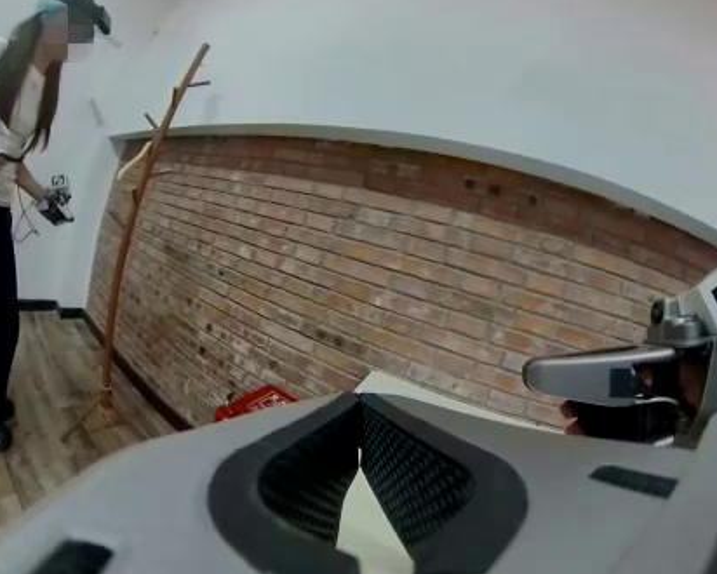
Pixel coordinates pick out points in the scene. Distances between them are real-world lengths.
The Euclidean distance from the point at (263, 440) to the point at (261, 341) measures 95 cm.
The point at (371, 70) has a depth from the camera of 68 cm.
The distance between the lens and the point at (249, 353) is 96 cm.
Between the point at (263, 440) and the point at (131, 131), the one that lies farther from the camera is the point at (131, 131).
